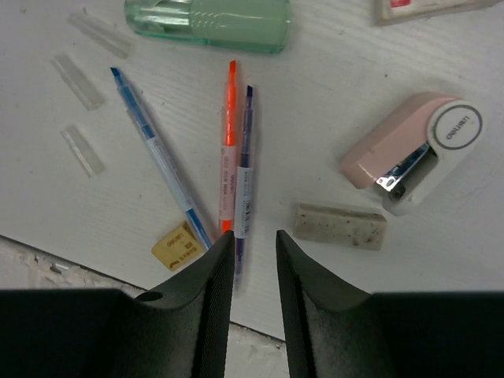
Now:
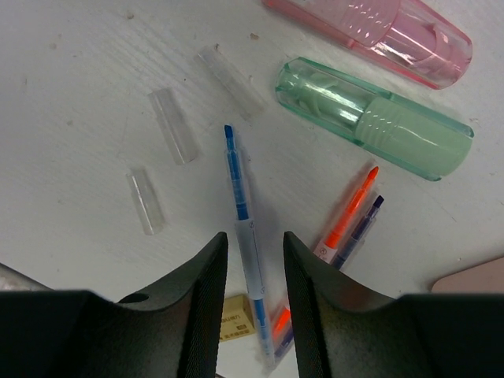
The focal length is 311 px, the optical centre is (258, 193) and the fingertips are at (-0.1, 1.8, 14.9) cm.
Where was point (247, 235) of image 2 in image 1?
[157, 153]
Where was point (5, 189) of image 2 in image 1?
out of view
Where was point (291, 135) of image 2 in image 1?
[161, 59]
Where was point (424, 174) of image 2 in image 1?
[267, 49]
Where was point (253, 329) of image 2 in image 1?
[197, 243]
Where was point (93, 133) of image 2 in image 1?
[32, 108]
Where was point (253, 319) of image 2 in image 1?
[194, 233]
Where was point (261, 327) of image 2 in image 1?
[203, 237]
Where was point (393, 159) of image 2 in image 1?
[234, 44]
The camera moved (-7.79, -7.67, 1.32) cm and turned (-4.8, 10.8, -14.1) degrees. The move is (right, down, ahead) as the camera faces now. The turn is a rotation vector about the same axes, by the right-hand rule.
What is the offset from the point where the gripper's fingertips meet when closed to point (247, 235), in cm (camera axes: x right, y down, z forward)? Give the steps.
In image 1: (157, 153)
Lens distortion: small
Without the rotation = (157, 153) rotated by (4.8, -10.8, 14.1) degrees = (103, 88)
Parallax in y = 88 - 235 = -147 px
Pixels from centre = 88 - 193 = -105 px
Depth = (focal length × move down - pixels from centre × move ahead) / parallax = (311 × (-7.67) - (-105) × 1.32) / (-147) = (-2385.37 - (-138.6)) / (-147) = -2246.77 / (-147) = 15.3 cm
Right of the camera = (x - centre x) × depth / focal length = (247 - 258) × 15.3 / 311 = -0.5 cm
Down from the camera = (y - centre y) × depth / focal length = (235 - 193) × 15.3 / 311 = 2.1 cm
From the fingertips = (right, down, depth) - fingertips = (-0.5, 2.1, 15.3) - (-0.1, 1.8, 14.9) = (-0.4, 0.3, 0.4) cm
Between the fingers? yes
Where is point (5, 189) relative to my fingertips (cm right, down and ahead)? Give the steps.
In image 1: out of view, so can't triangulate
Depth ≈ 15.9 cm
Right of the camera ≈ -13.2 cm
Down from the camera ≈ -0.2 cm
From the fingertips = (right, down, depth) - fingertips = (-13.2, -0.2, 15.9) - (-0.1, 1.8, 14.9) = (-13.1, -2.0, 1.0) cm
Between the fingers? no
